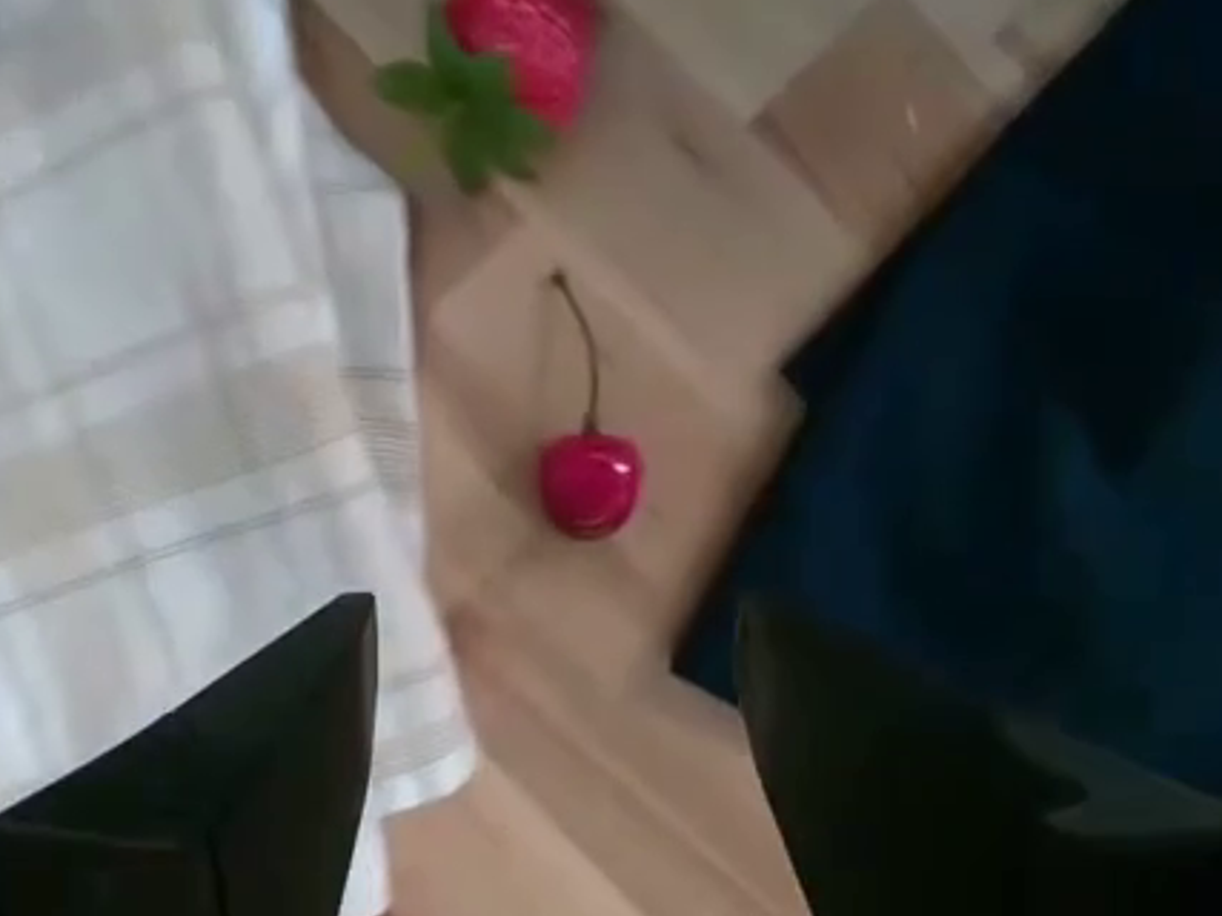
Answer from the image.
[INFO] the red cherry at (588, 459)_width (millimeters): 19
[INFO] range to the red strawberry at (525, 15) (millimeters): 164
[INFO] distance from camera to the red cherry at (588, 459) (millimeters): 182
